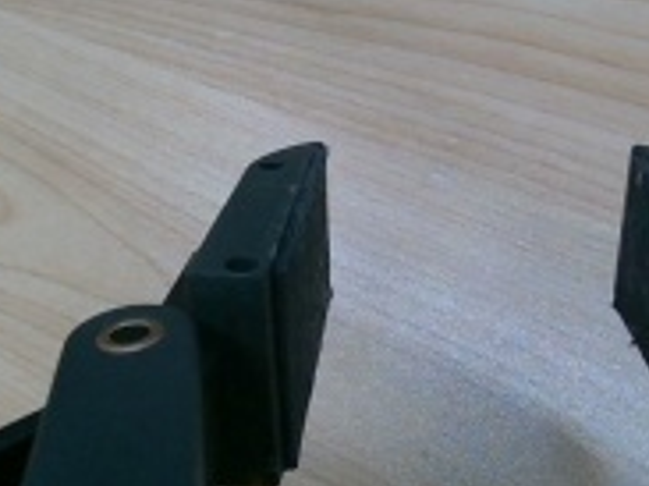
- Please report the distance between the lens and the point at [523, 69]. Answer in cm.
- 16.6 cm
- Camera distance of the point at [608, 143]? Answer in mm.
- 152 mm
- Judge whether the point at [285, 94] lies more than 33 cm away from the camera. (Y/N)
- N
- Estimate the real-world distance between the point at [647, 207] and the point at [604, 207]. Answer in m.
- 0.053 m
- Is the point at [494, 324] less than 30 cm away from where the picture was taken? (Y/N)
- Y
